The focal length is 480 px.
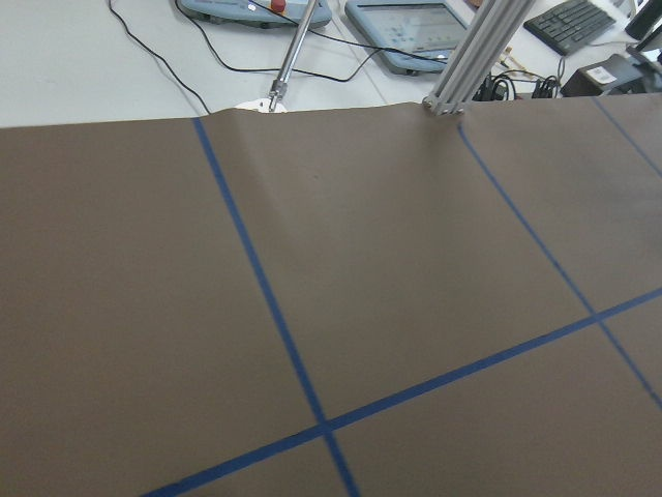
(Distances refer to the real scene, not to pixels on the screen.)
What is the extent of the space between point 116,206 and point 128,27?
505 millimetres

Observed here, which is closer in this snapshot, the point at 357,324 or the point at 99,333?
the point at 99,333

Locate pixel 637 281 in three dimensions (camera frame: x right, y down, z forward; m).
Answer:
(0.382, 0.037, 0.598)

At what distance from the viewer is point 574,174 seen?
69.1 centimetres

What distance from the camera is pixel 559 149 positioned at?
71.7 centimetres

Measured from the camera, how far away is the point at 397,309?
1.688 ft

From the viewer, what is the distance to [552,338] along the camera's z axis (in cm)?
52.9

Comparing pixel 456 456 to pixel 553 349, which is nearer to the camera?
pixel 456 456

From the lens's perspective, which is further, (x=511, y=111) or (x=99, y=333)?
(x=511, y=111)

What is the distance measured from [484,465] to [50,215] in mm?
495

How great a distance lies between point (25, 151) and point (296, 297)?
350 mm

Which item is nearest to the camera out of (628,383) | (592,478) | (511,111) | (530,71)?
(592,478)

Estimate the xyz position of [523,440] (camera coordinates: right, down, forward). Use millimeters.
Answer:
(183, 181, 458)

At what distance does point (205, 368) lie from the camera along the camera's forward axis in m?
0.44

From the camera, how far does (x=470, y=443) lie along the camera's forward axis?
17.61 inches

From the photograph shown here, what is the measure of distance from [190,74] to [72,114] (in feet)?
0.67

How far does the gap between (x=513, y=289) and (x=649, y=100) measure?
1.800 feet

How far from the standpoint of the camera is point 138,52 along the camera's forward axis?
0.83 meters

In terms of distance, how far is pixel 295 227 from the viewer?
550mm

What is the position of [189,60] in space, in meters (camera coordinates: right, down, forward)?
(-0.248, -0.333, 0.841)

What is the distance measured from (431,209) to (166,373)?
1.186 ft

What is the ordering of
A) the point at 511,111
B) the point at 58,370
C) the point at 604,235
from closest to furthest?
the point at 58,370, the point at 604,235, the point at 511,111

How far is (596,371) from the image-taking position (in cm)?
51.5
